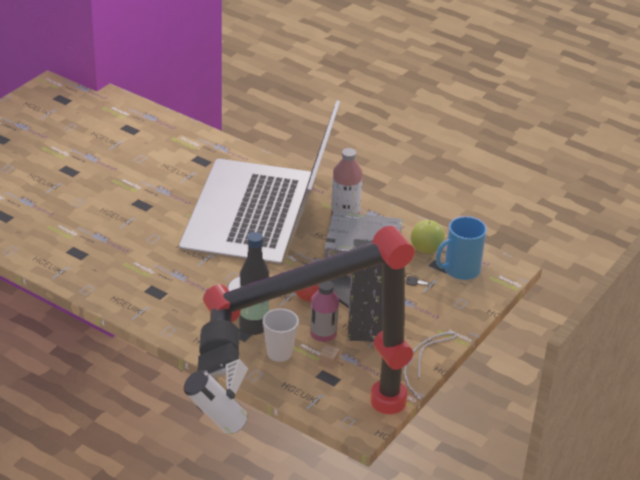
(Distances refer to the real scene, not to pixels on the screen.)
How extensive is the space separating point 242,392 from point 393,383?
300mm

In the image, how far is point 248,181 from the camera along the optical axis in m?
3.373

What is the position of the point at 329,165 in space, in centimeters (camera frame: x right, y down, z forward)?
(3.2, -25.0, 490.5)

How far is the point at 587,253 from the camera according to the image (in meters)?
4.585

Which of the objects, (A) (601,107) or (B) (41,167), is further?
(A) (601,107)

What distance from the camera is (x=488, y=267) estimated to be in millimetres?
3178

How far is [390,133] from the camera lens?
507.2cm

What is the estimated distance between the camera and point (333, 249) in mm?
3126

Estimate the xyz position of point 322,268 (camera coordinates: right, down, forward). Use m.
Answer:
(0.005, 0.051, 2.637)

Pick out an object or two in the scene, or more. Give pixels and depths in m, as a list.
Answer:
- bottle [347,184]: 3.222 m

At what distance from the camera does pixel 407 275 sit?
3.145m

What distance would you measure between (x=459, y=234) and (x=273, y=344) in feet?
1.734

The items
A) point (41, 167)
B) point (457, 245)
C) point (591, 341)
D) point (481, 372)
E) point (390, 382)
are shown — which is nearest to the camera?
point (591, 341)

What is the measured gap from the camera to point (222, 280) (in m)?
3.107

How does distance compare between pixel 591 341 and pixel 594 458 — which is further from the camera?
pixel 594 458

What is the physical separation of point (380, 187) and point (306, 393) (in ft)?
6.690

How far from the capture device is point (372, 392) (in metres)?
2.810

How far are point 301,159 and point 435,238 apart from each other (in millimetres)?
1809
